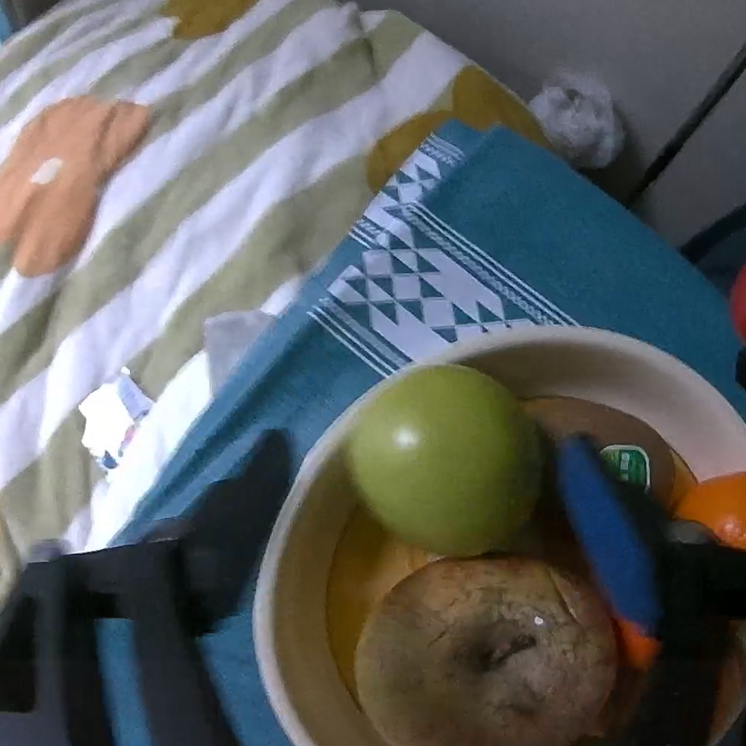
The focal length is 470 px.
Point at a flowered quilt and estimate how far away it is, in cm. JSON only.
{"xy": [153, 162], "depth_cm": 43.8}
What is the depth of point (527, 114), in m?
0.503
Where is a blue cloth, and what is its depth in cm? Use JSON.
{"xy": [486, 237], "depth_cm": 20.8}
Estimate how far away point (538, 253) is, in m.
0.208
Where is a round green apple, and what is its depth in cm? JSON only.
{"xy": [444, 453], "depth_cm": 11.0}
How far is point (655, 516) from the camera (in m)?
0.078
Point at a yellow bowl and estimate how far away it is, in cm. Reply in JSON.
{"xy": [592, 364], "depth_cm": 16.6}
